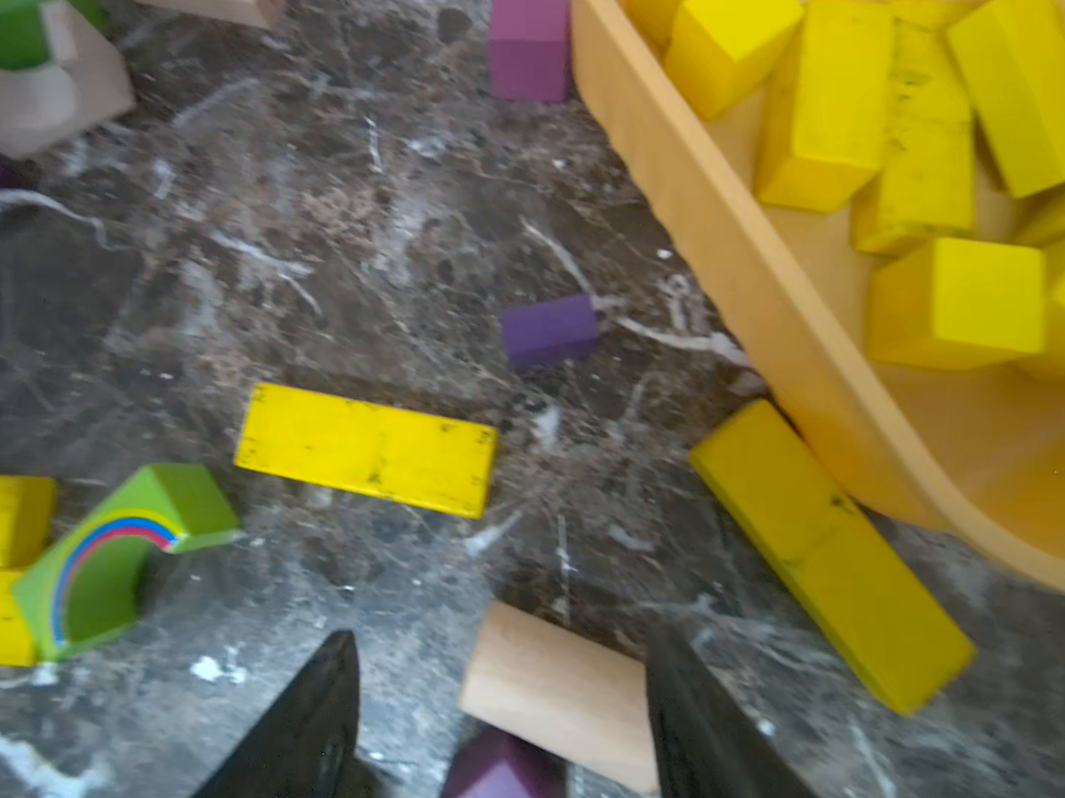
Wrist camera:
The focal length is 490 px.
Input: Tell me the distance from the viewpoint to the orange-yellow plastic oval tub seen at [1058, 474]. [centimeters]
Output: 15.2 centimeters
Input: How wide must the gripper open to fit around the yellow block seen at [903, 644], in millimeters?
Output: 32 millimeters
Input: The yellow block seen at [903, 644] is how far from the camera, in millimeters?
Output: 148 millimeters
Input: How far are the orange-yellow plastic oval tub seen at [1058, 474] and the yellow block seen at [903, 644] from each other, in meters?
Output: 0.070 meters
